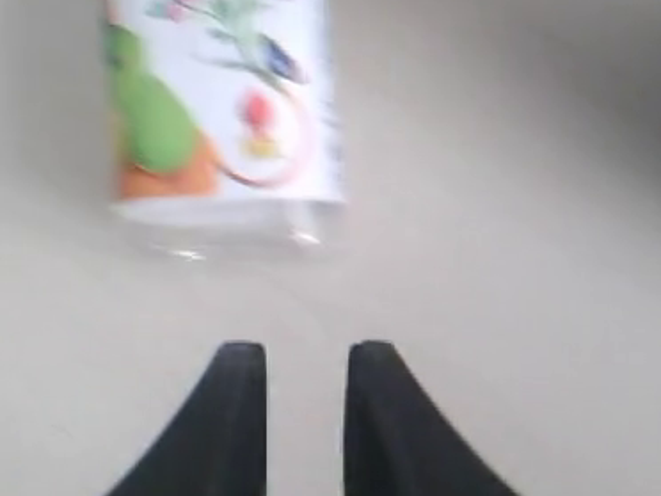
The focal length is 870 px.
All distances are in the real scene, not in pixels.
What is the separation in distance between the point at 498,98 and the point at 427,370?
9.1cm

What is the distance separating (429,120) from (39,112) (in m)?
0.129

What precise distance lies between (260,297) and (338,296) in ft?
0.082

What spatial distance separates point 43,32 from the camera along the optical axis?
0.285 meters

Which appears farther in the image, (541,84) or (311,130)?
(541,84)

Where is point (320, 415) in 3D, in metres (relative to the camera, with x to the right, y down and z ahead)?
(-0.003, 0.052, 0.283)

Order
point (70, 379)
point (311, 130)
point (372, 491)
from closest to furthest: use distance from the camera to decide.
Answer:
point (372, 491), point (311, 130), point (70, 379)

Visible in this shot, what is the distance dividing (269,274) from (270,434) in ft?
0.163

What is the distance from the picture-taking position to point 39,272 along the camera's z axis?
11.13 inches

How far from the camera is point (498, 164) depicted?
28.7 cm

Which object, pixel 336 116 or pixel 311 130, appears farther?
pixel 336 116

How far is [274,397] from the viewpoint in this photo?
0.282 meters

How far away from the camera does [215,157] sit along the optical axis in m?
0.214

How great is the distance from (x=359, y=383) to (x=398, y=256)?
181 millimetres

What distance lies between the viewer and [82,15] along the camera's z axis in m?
0.286

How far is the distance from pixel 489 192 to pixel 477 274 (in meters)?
0.027

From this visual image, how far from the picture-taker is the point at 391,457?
0.293ft

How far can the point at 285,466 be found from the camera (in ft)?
0.925

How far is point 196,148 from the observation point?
0.703 ft

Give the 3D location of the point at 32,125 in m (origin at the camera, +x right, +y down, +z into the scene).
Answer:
(-0.098, -0.040, 0.284)

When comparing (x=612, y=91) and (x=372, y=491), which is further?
(x=612, y=91)

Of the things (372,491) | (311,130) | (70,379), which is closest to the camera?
(372,491)

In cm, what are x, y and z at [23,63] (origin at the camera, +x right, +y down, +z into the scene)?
(-10.2, -6.1, 28.5)
